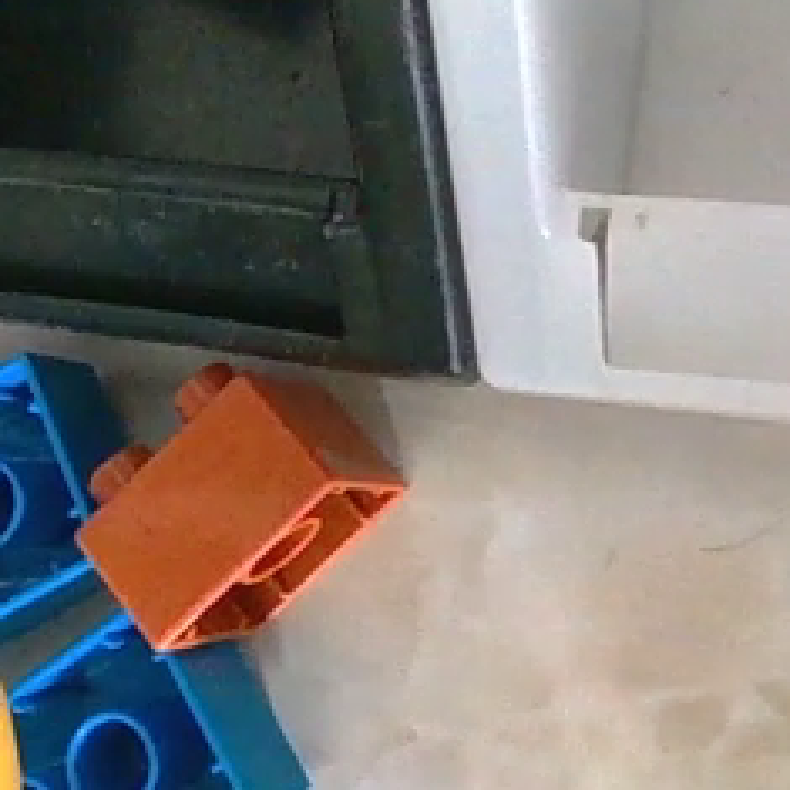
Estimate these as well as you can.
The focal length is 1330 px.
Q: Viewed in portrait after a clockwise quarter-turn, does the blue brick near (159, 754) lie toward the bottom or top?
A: top
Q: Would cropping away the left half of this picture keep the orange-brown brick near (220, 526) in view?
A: no
